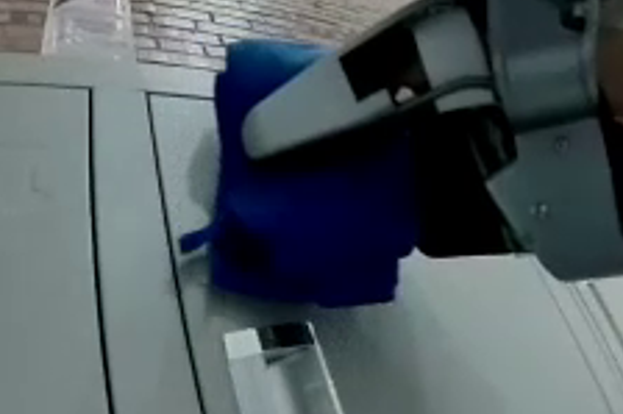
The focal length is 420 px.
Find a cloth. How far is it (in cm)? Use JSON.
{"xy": [307, 204], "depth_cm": 16.7}
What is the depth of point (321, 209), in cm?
16.5
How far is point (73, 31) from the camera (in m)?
0.24
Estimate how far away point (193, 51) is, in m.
1.03
